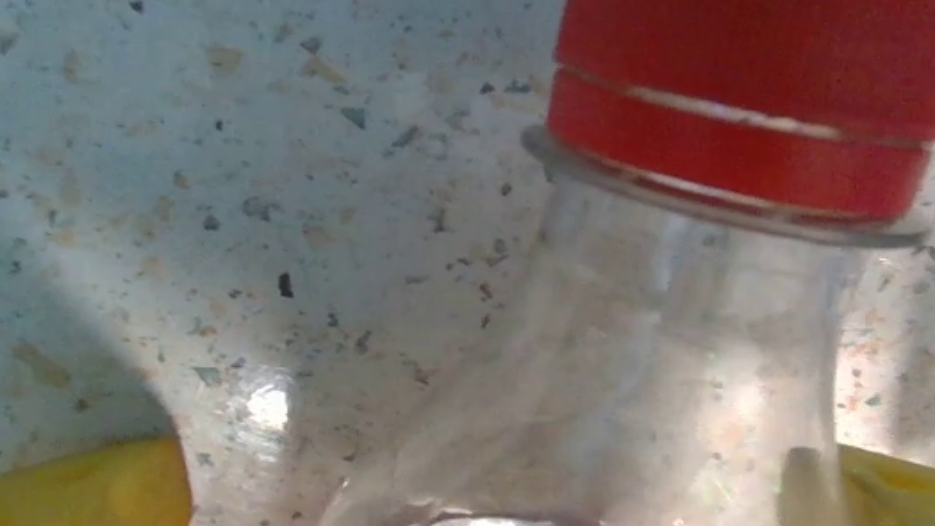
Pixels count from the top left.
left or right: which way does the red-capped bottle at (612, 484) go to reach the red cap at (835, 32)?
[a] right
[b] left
[a] right

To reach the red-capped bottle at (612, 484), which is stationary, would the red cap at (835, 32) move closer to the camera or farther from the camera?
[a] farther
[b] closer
[a] farther

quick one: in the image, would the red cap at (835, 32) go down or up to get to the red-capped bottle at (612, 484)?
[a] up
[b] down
[b] down

